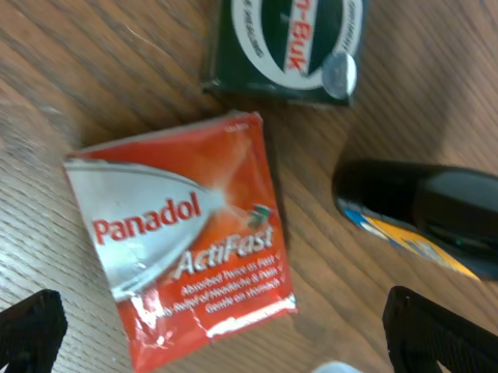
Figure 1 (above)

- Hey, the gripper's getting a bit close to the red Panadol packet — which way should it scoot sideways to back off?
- right
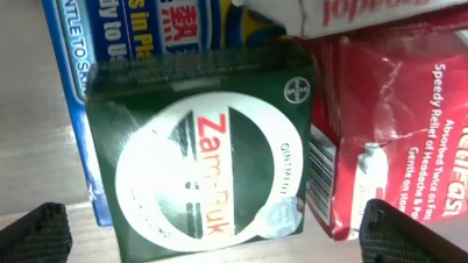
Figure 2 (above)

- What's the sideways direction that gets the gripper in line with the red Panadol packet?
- right
